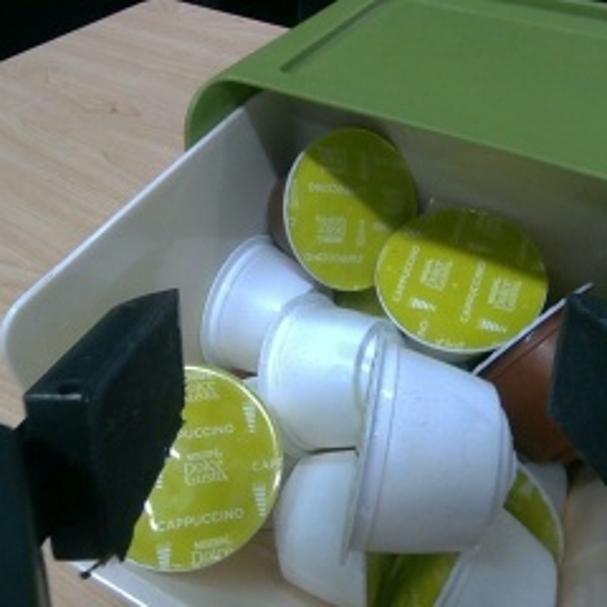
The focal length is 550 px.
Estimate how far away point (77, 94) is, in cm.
42.1
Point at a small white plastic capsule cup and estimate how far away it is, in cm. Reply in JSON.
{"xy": [327, 340], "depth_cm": 15.5}
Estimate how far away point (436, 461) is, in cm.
10.7
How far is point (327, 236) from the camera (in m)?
0.178
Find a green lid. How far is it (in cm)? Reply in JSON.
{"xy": [211, 499], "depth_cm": 14.4}
